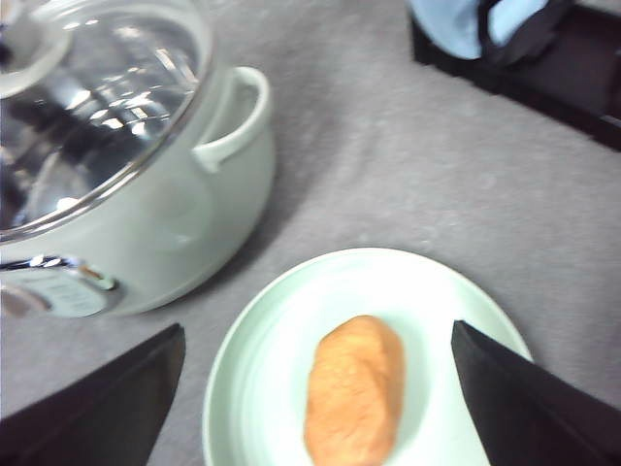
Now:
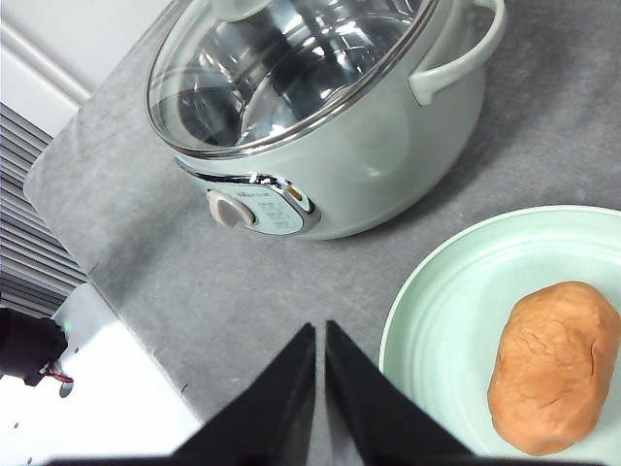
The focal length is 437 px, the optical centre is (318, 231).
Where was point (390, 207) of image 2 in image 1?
[201, 270]
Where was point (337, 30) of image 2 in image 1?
[129, 102]
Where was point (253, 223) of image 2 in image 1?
[47, 310]
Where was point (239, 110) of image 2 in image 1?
[23, 188]
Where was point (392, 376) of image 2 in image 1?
[220, 443]
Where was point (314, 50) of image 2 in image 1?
[106, 122]
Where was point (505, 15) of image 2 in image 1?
[270, 94]
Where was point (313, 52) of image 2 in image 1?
[105, 124]
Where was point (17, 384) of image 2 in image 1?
out of view
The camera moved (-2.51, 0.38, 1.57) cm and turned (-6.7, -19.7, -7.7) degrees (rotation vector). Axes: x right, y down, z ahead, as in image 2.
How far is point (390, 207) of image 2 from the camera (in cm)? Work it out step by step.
Same point in image 1: (201, 270)
Lens distortion: small
With the camera's turn undone = (201, 270) rotated by (6.7, 19.7, 7.7) degrees = (353, 213)
Parallax in x = 353 - 390 = -37 px
Pixels from centre = 353 - 318 = 35 px
Depth = (focal length × move right - pixels from centre × move ahead) / parallax = (437 × (-2.51) - 35 × 1.57) / (-37) = (-1096.87 - 54.95) / (-37) = -1151.82 / (-37) = 31.1 cm
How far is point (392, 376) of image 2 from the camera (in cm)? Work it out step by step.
Same point in image 1: (220, 443)
Lens distortion: small
With the camera's turn undone = (220, 443) rotated by (6.7, 19.7, 7.7) degrees = (351, 374)
Parallax in x = 351 - 392 = -41 px
Pixels from centre = 351 - 318 = 33 px
Depth = (focal length × move right - pixels from centre × move ahead) / parallax = (437 × (-2.51) - 33 × 1.57) / (-41) = (-1096.87 - 51.81) / (-41) = -1148.68 / (-41) = 28.0 cm
